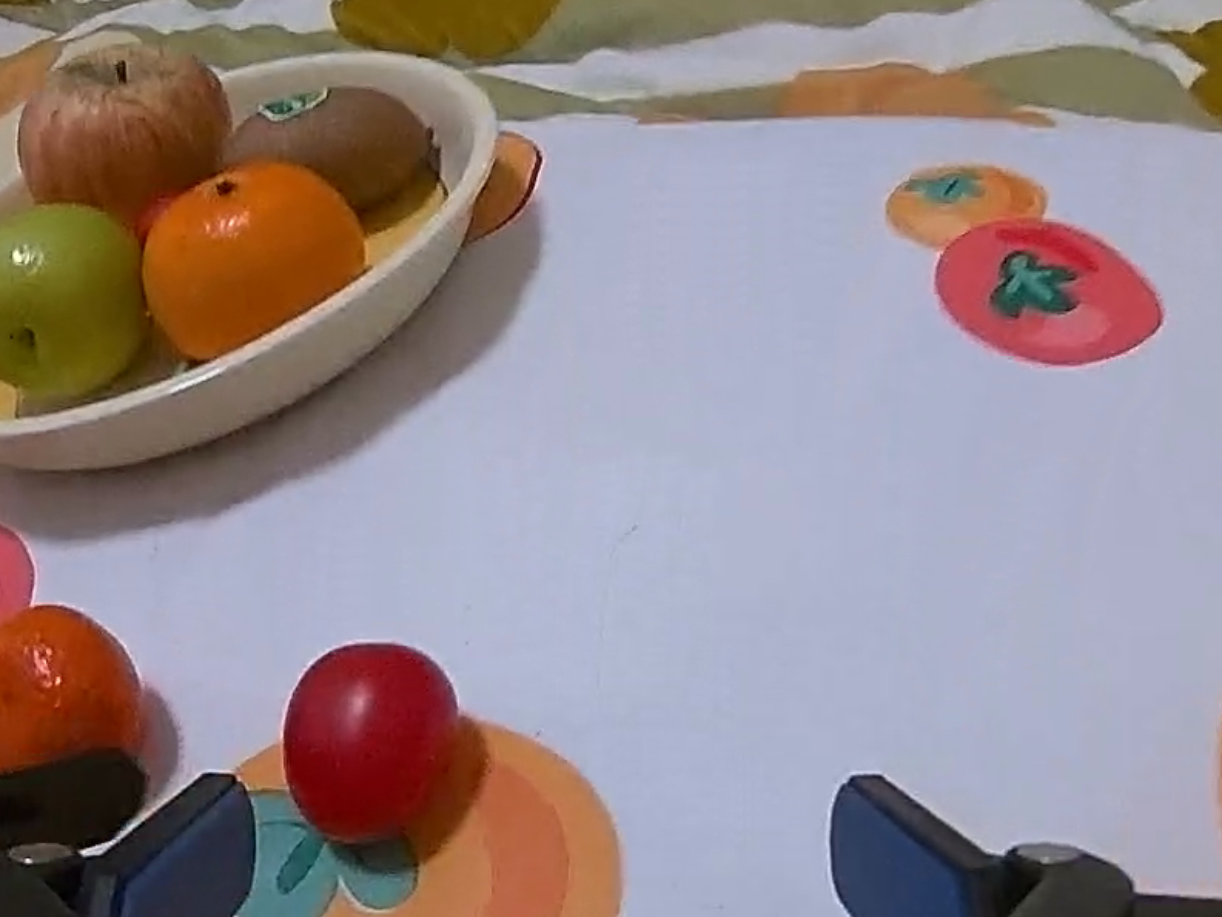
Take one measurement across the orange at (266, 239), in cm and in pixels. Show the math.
True size: about 5.7 cm
Edges: (148, 305), (342, 197)
Size in pixels = sqrt((342 - 148)^2 + (305 - 197)^2) = 222 px
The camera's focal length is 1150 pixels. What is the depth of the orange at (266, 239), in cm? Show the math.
Distance = focal length * true size / size in pixels = 1150 * 5.7 / 222 = 29.5 cm
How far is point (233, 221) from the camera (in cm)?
27.3
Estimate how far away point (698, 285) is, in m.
0.296
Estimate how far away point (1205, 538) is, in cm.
20.5
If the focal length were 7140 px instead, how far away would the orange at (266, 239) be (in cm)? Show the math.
Distance = focal length * true size / size in pixels = 7140 * 5.7 / 222 = 183.3 cm
